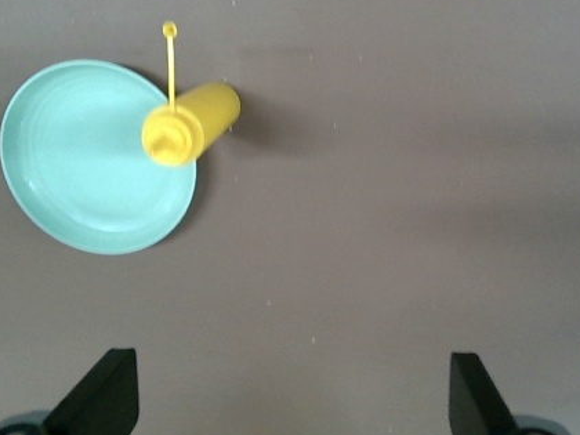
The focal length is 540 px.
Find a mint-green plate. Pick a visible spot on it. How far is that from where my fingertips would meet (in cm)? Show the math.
Where the fingertips would meet: at (298, 364), depth ~ 16.4 cm
Mint-green plate: at (83, 177), depth ~ 54.7 cm
Forward = object depth - fingertip depth = 54.7 - 16.4 = 38.3 cm
Right of the fingertips ~ -24.6 cm
Down from the fingertips ~ -5.2 cm
Distance = sqrt(forward**2 + right**2 + down**2) = sqrt(38.3**2 + (-24.6)**2 + (-5.2)**2) = 45.8 cm
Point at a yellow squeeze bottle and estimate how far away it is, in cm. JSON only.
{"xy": [184, 126], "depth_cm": 38.6}
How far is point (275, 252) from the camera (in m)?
0.57
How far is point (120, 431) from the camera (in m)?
0.14
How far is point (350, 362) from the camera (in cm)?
60.1
